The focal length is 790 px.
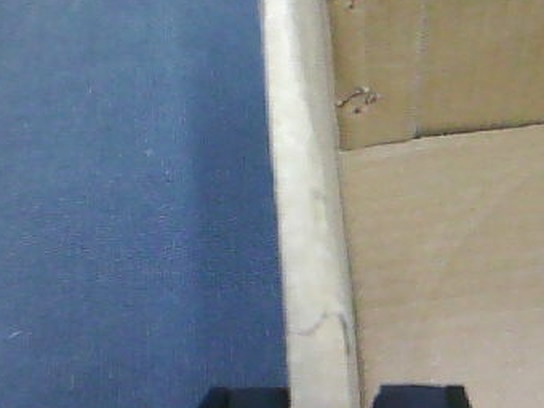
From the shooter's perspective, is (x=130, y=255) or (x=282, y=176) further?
(x=130, y=255)

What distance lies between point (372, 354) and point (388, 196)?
0.225 ft

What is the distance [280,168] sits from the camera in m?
0.112

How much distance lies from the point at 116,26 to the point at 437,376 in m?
0.287

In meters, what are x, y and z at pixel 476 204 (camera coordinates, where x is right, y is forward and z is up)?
(0.083, 0.319, 0.000)

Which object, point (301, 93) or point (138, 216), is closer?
point (301, 93)

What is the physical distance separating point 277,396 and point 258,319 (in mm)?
261

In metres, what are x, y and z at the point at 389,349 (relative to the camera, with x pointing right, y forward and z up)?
(0.044, 0.295, -0.055)

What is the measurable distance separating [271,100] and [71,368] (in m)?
0.275

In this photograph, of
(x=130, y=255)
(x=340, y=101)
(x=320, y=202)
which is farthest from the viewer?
(x=130, y=255)

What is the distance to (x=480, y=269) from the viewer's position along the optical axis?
0.306 metres

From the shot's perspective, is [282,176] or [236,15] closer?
[282,176]

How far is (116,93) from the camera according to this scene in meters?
0.441

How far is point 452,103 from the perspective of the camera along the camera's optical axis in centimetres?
31.5

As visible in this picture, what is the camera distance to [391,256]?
313 mm

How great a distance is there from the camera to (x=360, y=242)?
0.317 meters

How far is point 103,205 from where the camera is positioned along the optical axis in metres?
0.406

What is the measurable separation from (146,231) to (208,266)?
0.128 feet

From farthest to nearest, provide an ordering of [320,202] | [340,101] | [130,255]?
[130,255] → [340,101] → [320,202]

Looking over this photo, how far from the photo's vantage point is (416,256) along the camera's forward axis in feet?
1.021

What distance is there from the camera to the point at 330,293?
10.3 centimetres

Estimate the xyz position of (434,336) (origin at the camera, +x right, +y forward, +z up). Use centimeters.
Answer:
(6.1, 29.6, -5.0)

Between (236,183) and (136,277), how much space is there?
0.068 m
